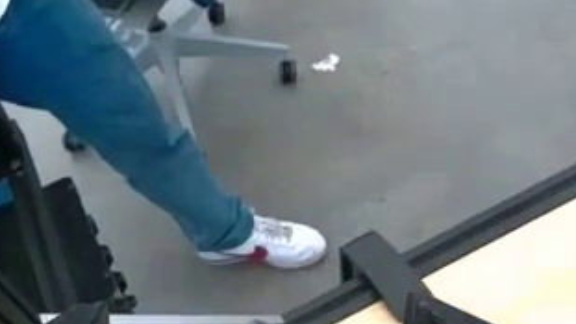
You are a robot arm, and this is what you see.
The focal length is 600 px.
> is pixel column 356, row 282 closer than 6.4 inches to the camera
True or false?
False.
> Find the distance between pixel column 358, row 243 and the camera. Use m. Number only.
0.381
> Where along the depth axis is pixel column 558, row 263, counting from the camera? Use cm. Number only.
37.2
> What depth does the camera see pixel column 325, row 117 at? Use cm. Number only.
164.5
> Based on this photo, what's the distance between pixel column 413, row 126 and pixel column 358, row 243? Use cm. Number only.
124.4
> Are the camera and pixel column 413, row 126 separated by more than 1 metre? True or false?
True.
